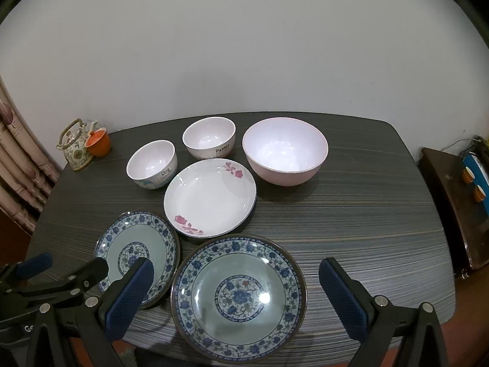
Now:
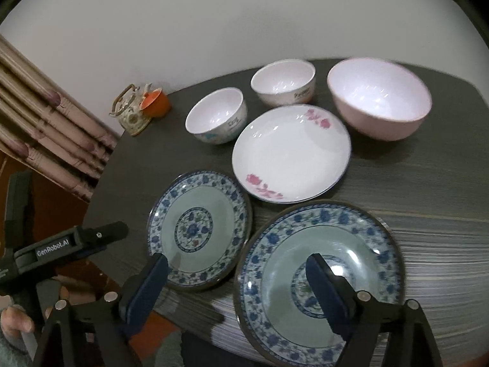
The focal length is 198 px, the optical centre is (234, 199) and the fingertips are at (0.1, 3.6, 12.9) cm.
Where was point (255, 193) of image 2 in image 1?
[182, 230]
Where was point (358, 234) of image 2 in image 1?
[263, 257]
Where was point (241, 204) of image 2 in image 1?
[171, 239]
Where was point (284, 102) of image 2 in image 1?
[207, 156]
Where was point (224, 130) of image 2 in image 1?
[157, 178]
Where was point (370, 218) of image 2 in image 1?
[271, 245]
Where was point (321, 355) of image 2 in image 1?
[249, 350]
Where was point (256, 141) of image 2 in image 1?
[183, 189]
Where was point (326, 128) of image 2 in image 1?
[239, 177]
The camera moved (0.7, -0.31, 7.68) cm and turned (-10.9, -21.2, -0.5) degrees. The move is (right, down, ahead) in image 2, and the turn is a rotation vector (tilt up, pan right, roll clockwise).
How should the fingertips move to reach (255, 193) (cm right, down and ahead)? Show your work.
Same point in image 1: (182, 230)
Lens distortion: small
Corrected for the turn = (182, 230) rotated by (10.9, 21.2, 0.5) degrees = (257, 191)
Parallax in x = 257 - 255 = 2 px, too small to triangulate
Depth ≈ 24.9 cm
Right of the camera = (x - centre x) * depth / focal length = (255 - 234) * 24.9 / 198 = 2.6 cm
Down from the camera = (y - centre y) * depth / focal length = (193 - 199) * 24.9 / 198 = -0.8 cm
From the fingertips = (right, down, depth) - fingertips = (2.6, -0.8, 24.9) - (0.1, 3.6, 12.9) = (2.5, -4.4, 12.0) cm
Between the fingers? no
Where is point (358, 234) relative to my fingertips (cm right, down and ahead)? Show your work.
Same point in image 1: (263, 257)
Lens distortion: too large to triangulate
Depth ≈ 18.5 cm
Right of the camera ≈ 13.8 cm
Down from the camera ≈ 3.9 cm
From the fingertips = (right, down, depth) - fingertips = (13.8, 3.9, 18.5) - (0.1, 3.6, 12.9) = (13.7, 0.3, 5.6) cm
Between the fingers? no
